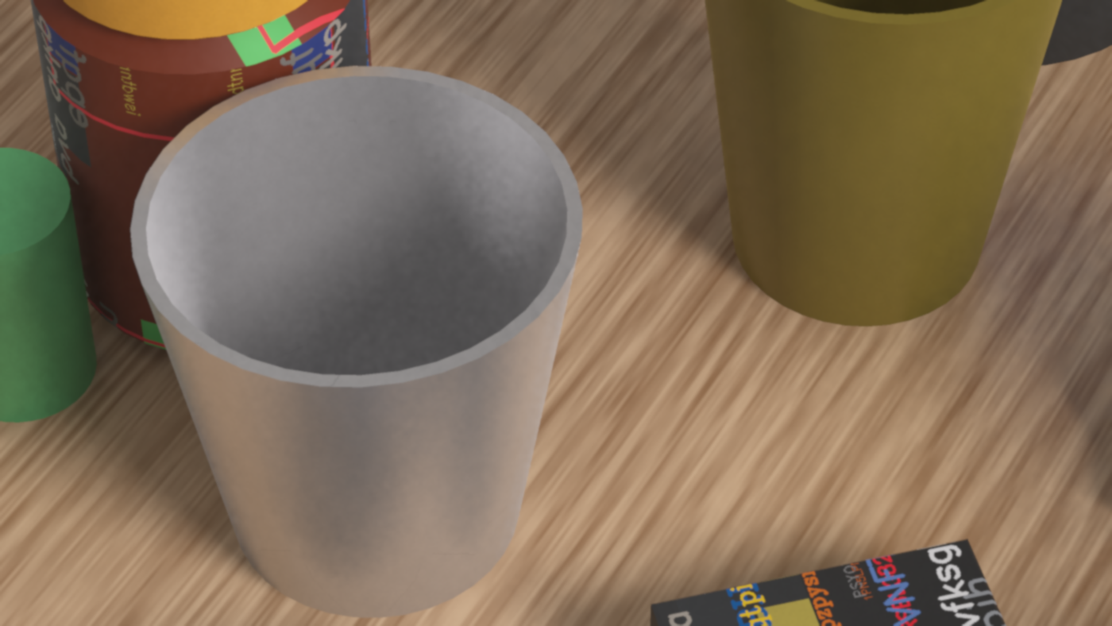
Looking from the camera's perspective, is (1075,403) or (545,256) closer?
(545,256)

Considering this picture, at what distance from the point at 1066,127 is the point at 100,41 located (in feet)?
0.803

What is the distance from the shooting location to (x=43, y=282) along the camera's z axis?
2.212 feet

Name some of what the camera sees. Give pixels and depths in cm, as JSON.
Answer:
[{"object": "cup", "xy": [363, 281], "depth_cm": 68.2}]

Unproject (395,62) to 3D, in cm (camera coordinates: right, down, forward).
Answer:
(-3.9, -6.1, 78.1)

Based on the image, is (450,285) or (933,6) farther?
(933,6)

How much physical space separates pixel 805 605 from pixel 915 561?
2.5 centimetres

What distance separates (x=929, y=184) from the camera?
681 millimetres

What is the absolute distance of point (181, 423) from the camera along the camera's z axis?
0.701m

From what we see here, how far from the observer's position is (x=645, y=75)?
77.7 cm

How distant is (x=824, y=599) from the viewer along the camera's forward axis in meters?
0.632

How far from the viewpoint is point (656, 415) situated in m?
0.702

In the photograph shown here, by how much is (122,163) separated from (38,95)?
0.113 m

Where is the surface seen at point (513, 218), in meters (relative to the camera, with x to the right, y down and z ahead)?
(-0.009, -0.019, 0.653)

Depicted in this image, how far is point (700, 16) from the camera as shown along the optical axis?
0.792 meters

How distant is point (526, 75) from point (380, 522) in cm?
17.8

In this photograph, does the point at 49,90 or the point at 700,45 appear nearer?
the point at 49,90

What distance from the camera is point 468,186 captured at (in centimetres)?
65.9
